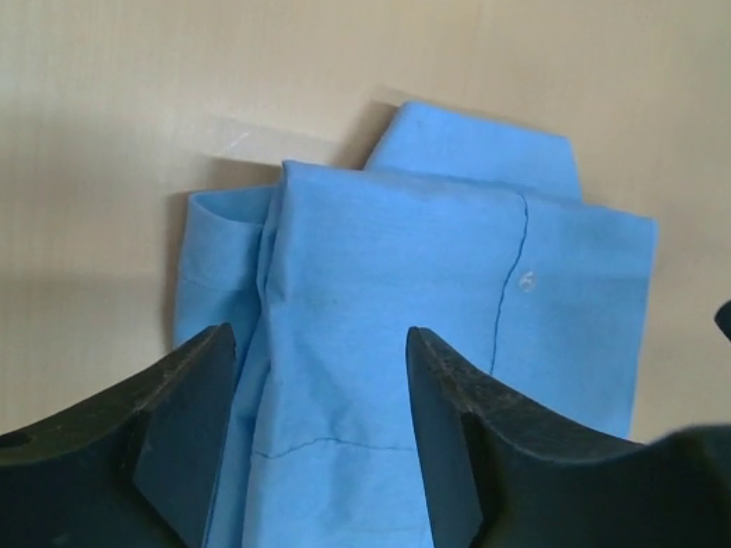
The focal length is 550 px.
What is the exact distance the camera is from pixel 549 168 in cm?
27.5

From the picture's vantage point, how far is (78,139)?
0.558ft

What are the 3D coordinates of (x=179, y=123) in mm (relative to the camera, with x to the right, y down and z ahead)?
(-64, -52, 187)

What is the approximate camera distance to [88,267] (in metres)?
0.179

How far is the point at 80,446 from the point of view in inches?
2.71

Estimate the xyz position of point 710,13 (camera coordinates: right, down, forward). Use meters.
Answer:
(0.233, -0.176, 0.379)

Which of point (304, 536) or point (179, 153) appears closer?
point (179, 153)

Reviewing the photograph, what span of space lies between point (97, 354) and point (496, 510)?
0.159 meters

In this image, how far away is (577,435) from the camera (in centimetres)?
7.7

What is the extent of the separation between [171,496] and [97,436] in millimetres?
30

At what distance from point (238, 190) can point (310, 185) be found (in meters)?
0.028

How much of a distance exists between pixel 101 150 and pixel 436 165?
129 mm

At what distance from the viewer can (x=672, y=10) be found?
1.149ft

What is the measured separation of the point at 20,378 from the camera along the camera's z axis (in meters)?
0.173

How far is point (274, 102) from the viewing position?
0.205 metres

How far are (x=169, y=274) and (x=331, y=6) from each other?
0.391 ft

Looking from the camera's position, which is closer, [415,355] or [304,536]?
[415,355]

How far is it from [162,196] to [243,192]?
28 mm

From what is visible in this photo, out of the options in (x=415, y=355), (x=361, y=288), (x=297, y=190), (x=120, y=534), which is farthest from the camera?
(x=361, y=288)

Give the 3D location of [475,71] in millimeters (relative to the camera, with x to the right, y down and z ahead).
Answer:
(52, -95, 259)

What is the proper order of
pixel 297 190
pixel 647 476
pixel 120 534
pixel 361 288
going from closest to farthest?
pixel 647 476 < pixel 120 534 < pixel 297 190 < pixel 361 288

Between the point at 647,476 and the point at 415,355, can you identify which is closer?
the point at 647,476

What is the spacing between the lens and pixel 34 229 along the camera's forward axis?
6.59 inches
